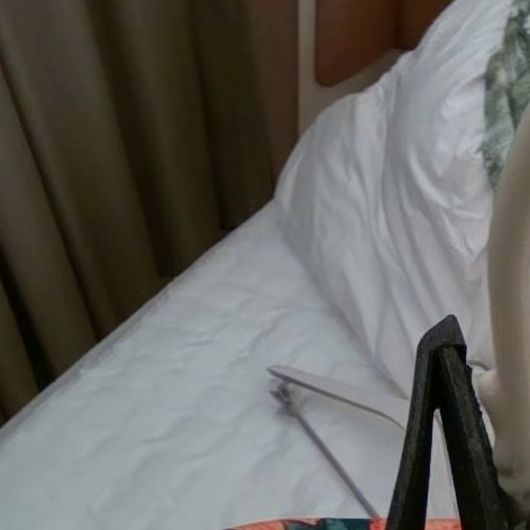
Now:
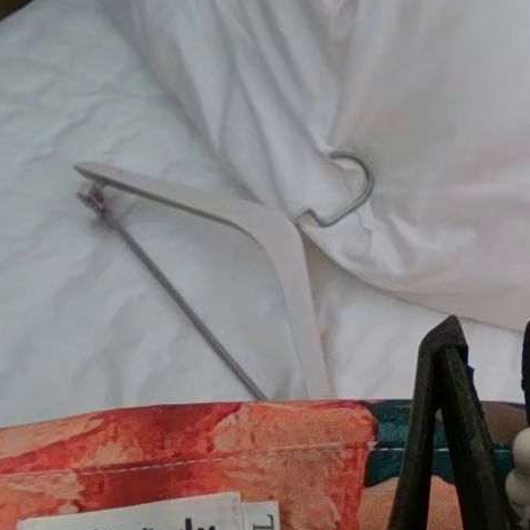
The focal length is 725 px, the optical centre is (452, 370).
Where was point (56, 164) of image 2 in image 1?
[252, 365]
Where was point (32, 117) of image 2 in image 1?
[235, 328]
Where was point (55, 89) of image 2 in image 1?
[252, 306]
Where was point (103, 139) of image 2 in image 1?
[286, 345]
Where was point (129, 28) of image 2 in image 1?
[307, 259]
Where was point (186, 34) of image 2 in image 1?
[354, 268]
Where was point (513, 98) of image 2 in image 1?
out of view
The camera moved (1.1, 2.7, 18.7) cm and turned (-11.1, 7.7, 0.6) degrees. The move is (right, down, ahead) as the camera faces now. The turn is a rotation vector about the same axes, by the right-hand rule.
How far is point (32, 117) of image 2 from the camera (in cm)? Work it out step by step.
In image 1: (235, 328)
Lens distortion: too large to triangulate
Depth by eye ≈ 82.6 cm
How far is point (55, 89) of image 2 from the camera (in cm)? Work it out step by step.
In image 1: (252, 306)
Lens distortion: too large to triangulate
Depth by eye ≈ 85.7 cm
